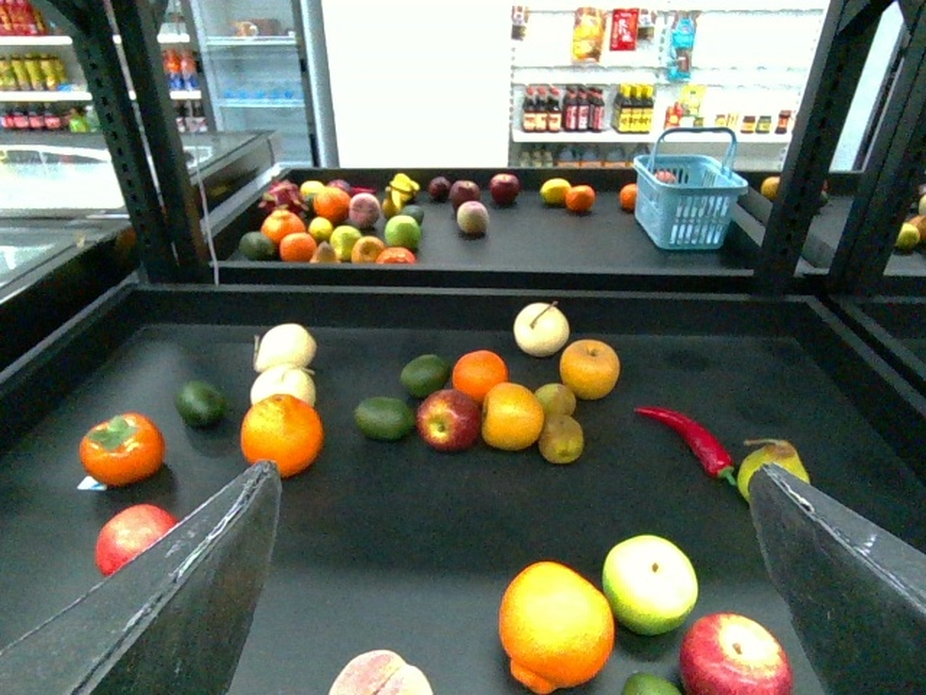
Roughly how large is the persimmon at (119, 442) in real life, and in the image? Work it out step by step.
Actual size ≈ 8.1 cm
Edge pixels: (111, 418), (133, 483)
Size in the image = sqrt((133 - 111)^2 + (483 - 418)^2) = 69 px
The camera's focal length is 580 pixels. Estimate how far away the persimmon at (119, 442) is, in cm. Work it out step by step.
Distance from the camera = focal length * actual size / size in the image = 580 * 8.1 / 69 = 68.1 cm
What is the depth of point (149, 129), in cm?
91.7
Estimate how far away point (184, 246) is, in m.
1.023
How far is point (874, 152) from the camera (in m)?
0.914
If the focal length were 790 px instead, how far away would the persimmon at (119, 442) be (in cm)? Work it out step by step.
Distance from the camera = focal length * actual size / size in the image = 790 * 8.1 / 69 = 92.7 cm
